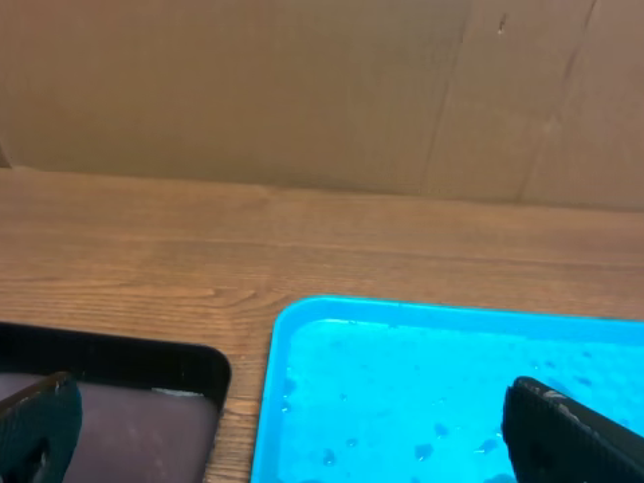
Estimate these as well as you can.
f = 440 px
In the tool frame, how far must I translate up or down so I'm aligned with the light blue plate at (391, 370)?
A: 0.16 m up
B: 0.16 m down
B: 0.16 m down
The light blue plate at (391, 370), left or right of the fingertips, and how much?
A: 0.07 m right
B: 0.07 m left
A: 0.07 m right
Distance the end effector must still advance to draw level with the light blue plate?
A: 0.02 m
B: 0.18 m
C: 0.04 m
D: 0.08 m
B: 0.18 m
